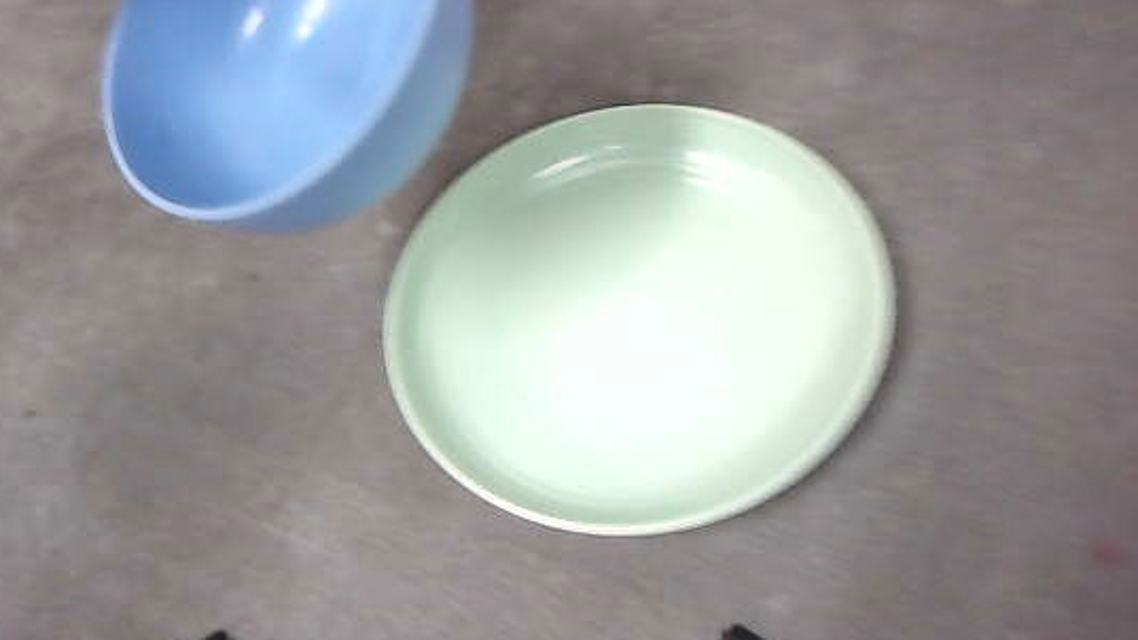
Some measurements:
width of the green plate: 20 cm
the blue bowl @ (278, 90) ↔ the green plate @ (641, 306) distance: 17 cm
distance from camera to the blue bowl: 37 cm
camera depth of the green plate: 41 cm
